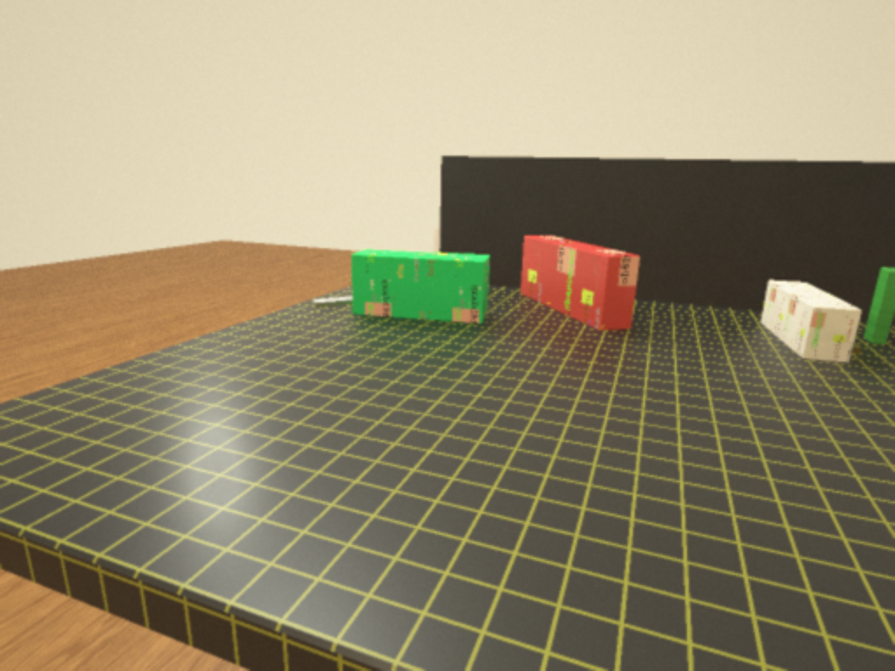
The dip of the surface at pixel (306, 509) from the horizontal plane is 0°.
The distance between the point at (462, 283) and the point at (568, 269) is 145 mm.
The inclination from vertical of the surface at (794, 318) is 0°.
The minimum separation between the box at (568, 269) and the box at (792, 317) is 162 mm.
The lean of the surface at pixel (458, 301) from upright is 0°.
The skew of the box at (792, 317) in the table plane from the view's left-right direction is 76°.
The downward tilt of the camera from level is 16°.
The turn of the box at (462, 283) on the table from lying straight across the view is 11°.
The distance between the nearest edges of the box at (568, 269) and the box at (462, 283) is 97 mm.
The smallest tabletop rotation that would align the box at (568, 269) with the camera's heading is 19°.
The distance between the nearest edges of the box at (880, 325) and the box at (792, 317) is 56 mm.
